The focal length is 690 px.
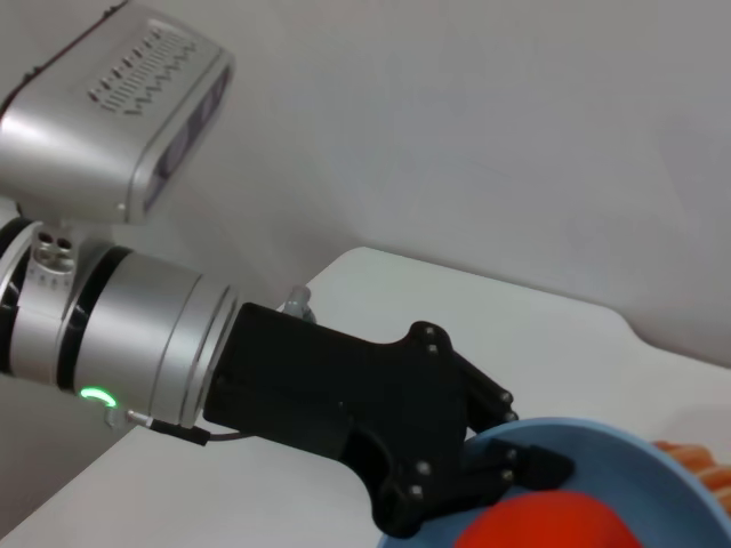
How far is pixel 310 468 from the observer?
542 millimetres

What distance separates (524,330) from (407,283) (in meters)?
0.17

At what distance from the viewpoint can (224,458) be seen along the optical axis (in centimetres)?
60.8

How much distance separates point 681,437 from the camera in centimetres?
41.2

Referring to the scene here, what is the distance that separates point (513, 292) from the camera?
60.6 centimetres

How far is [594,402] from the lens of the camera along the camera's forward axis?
465 mm

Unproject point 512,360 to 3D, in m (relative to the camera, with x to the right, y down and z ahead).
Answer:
(0.107, 0.065, 0.535)

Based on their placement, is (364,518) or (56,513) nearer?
(364,518)

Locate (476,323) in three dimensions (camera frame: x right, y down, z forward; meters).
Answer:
(0.089, 0.041, 0.596)

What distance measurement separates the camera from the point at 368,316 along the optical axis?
688 millimetres

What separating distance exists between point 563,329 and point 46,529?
507 millimetres

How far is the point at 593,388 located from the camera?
474 millimetres

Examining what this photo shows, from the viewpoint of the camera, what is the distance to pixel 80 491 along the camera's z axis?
2.223 feet

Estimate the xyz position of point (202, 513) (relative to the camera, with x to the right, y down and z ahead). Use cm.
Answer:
(-13.7, 19.2, 56.1)

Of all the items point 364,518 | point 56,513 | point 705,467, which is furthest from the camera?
point 56,513

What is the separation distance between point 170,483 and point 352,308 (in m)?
0.24

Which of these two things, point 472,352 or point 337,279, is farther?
point 337,279

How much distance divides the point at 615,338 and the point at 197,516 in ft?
1.17

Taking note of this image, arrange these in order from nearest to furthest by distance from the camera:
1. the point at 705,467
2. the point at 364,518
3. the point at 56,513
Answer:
the point at 705,467
the point at 364,518
the point at 56,513

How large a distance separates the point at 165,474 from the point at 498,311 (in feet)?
1.10

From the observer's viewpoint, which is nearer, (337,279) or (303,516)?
(303,516)

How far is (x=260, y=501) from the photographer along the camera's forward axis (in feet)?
1.77

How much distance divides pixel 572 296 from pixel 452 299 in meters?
0.12
